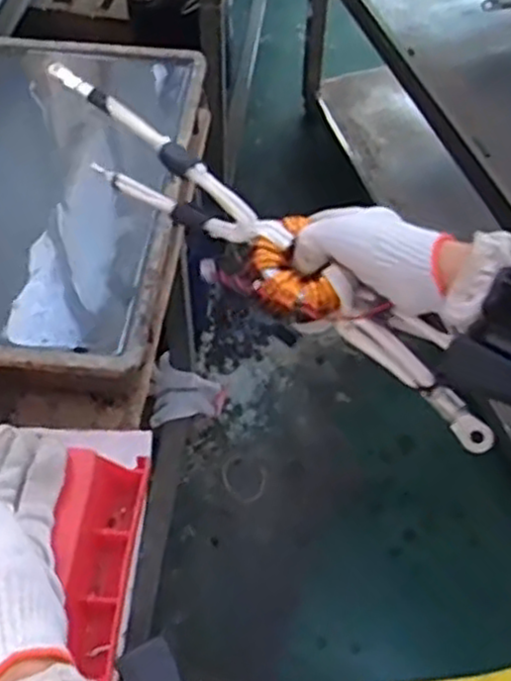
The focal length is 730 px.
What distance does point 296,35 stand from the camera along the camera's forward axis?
2.310 m

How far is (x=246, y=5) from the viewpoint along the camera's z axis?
7.587ft

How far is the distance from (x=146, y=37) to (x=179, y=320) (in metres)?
1.009

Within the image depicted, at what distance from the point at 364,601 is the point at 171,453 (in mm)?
444

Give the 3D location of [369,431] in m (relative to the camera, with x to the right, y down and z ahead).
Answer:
(0.235, 0.181, 1.528)

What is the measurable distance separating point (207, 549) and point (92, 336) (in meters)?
0.906

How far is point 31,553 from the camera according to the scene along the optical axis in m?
0.416

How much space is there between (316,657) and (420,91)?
1.065 meters

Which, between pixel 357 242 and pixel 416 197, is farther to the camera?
pixel 416 197

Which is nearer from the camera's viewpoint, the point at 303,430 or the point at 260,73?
the point at 303,430

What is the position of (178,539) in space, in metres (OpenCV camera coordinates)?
(-0.141, 0.363, 1.411)

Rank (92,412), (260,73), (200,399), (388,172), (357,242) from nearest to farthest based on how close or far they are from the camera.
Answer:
1. (357,242)
2. (92,412)
3. (200,399)
4. (388,172)
5. (260,73)

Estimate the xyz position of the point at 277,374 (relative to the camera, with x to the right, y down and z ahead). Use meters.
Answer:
(0.050, 0.072, 1.639)

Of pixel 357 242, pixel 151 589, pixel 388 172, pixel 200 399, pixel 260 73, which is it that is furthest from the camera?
pixel 260 73

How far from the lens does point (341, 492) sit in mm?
1425

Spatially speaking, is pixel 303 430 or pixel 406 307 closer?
pixel 406 307

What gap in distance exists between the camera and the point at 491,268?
460mm

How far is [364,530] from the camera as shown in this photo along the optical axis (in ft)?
4.605

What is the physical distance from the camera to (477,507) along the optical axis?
1.429 metres

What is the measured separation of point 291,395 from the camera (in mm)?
1608

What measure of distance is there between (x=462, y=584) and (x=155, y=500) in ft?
1.959

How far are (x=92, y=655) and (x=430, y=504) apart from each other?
1071 millimetres

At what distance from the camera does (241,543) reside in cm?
145.7
